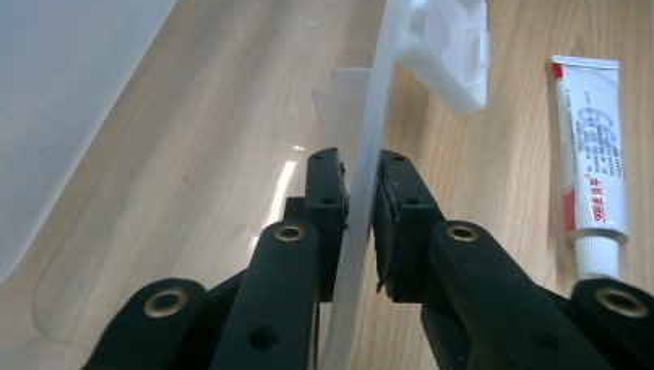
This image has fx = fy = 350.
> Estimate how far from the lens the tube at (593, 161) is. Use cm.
16.0 centimetres
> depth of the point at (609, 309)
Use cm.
5.6 centimetres
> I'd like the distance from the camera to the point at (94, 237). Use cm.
20.0 centimetres
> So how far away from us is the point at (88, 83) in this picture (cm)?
25.7 centimetres
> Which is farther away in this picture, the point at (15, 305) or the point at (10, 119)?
The point at (10, 119)
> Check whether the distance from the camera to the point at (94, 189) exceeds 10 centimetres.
Yes
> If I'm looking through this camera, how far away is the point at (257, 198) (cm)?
19.7 centimetres
